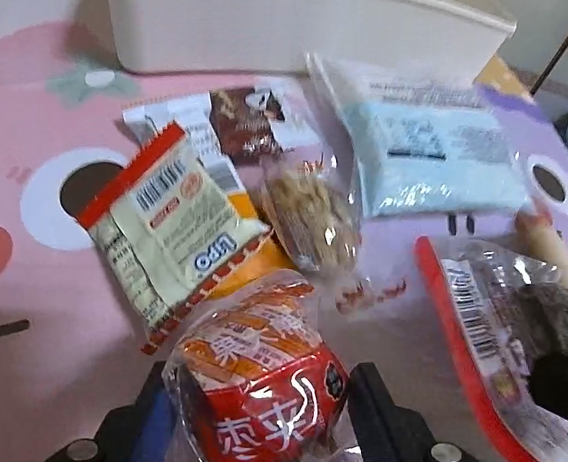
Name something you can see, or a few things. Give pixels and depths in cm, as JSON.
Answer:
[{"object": "dark brown packet", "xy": [248, 126], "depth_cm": 22.5}, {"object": "pale blue packet", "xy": [436, 150], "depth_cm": 24.2}, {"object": "white storage bin", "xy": [261, 15], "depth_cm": 24.0}]

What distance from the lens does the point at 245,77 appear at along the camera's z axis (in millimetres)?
281

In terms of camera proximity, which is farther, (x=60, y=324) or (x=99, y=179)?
(x=99, y=179)

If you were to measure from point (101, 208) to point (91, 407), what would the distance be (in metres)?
0.093

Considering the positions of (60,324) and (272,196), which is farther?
(272,196)

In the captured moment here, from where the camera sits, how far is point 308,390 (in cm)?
10.1

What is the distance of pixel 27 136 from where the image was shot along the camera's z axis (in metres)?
0.216

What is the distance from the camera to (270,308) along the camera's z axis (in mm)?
115

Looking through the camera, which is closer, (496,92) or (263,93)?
(263,93)

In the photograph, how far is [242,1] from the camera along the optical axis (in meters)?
0.226

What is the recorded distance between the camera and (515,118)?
348mm

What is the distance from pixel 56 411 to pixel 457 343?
6.13 inches

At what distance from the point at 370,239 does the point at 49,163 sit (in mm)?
187

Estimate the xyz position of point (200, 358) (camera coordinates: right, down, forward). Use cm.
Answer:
(-2.1, 3.2, 10.0)

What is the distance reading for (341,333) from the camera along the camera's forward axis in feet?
0.619

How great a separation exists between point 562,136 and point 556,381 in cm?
187.6

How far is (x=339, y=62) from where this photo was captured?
0.272 m

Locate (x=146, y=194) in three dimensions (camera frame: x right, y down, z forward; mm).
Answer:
(-61, -17, 178)
